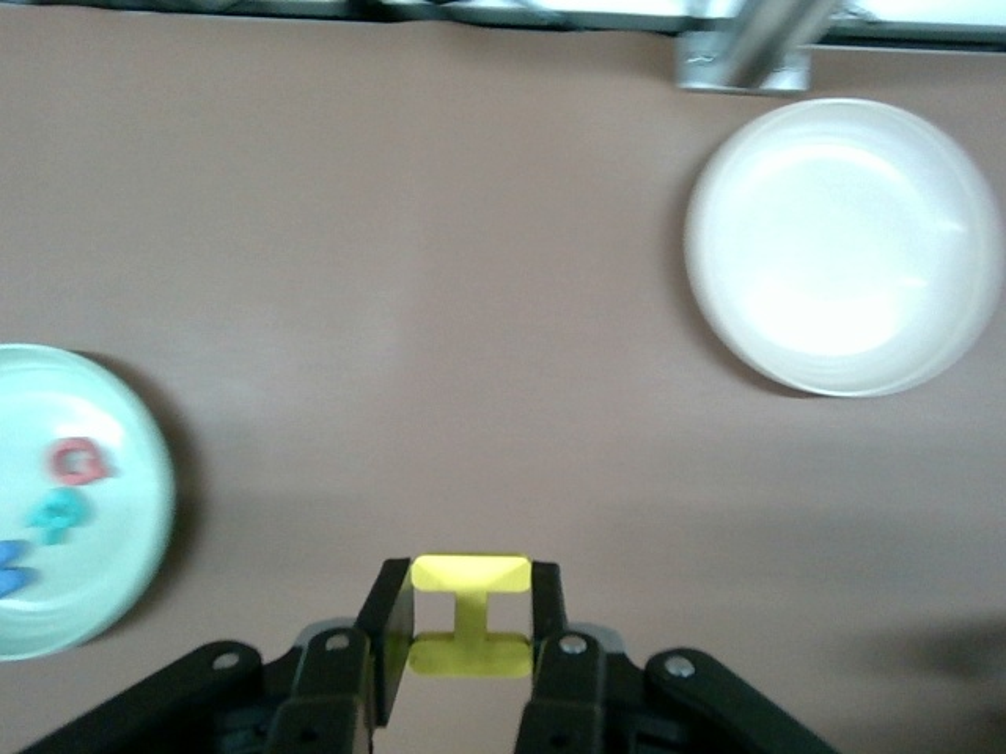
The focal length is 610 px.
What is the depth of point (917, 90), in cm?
42.8
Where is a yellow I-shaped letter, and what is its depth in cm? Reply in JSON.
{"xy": [470, 614], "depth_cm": 14.8}
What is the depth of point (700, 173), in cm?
42.4
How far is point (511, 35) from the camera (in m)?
0.429
